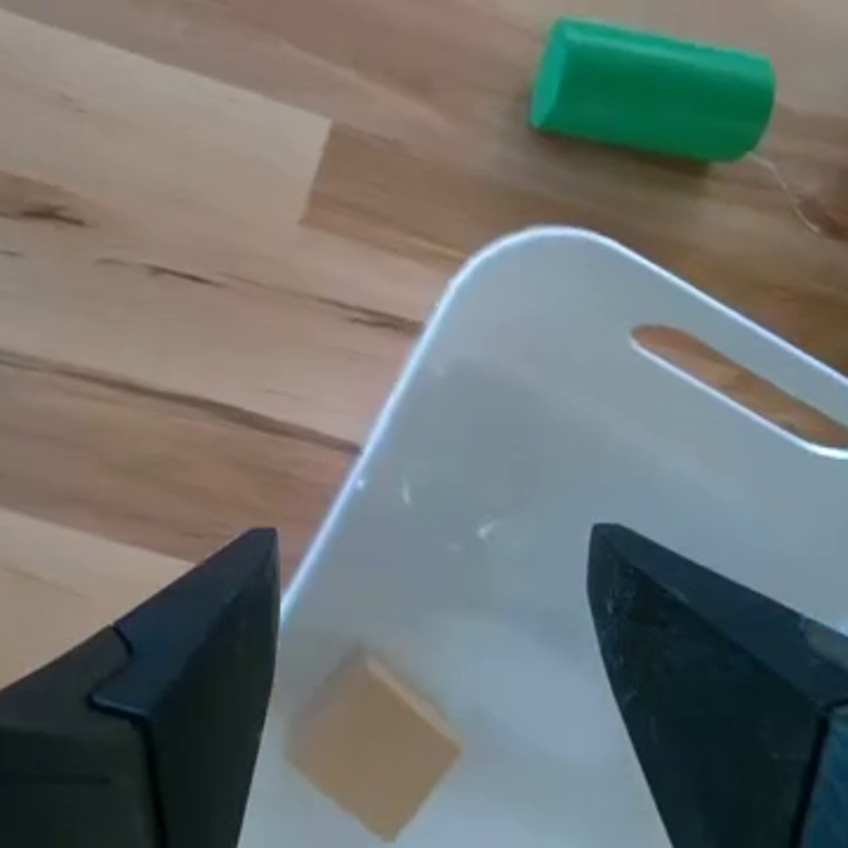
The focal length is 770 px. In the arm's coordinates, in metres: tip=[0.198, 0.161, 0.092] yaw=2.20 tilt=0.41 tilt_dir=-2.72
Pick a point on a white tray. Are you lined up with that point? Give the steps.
White tray: pixel (663, 519)
Where the gripper would land: (374, 506)
Gap right in the image ≈ 0.086 m
Gap up in the image ≈ -0.004 m
Image right, in the arm's axes = (cos(yaw), sin(yaw)) = (cos(2.20), sin(2.20)) = (-0.589, 0.808)
Image up, in the arm's axes = (-sin(yaw), cos(yaw)) = (-0.808, -0.589)
Move = gap right · image right + gap up · image up = 0.086 · (-0.589, 0.808) + (-0.004) · (-0.808, -0.589) = (-0.047, 0.072) m
New position = tip + move = (0.198, 0.161) + (-0.047, 0.072) = (0.151, 0.233) m
Length of the move = √((-0.047)² + 0.072²) = 0.086 m
Lined up (within 0.02 m)? 0.086 ≥ 0.02, so no
